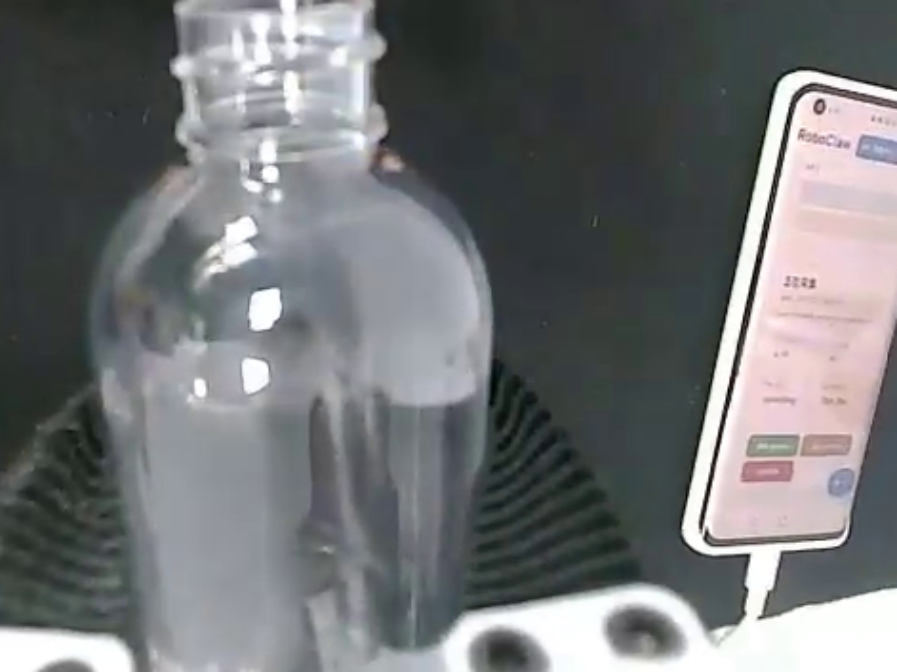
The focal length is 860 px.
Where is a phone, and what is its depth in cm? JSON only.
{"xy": [817, 316], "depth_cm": 28.8}
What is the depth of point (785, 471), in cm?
29.5
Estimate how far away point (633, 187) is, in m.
0.256
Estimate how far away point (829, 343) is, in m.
0.292
